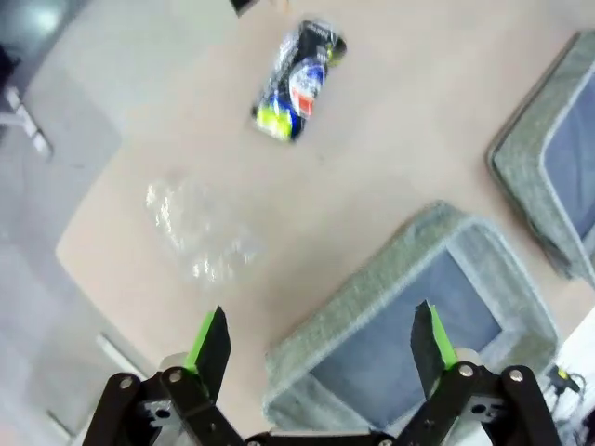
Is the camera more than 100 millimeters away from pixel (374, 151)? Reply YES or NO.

YES

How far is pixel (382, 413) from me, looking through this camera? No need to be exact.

380 millimeters

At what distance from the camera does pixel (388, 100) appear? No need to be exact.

319 millimeters

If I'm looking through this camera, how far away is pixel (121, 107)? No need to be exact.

1158 millimeters

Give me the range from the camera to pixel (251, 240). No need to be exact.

350 millimeters

